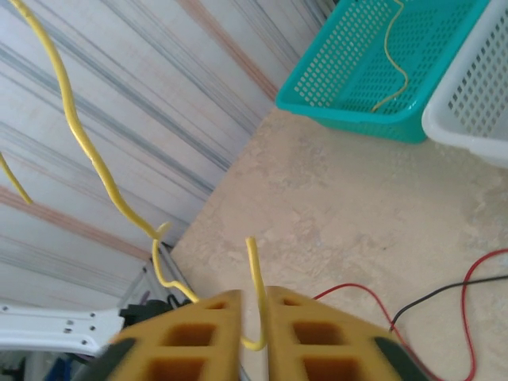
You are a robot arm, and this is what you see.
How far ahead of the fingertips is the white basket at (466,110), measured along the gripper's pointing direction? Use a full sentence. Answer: Ignoring sideways offset, the white basket at (466,110) is ahead of the fingertips along the gripper's axis by 28.2 cm.
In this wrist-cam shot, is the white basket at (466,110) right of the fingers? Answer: yes
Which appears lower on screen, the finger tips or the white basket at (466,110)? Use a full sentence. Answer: The finger tips are lower in the image.
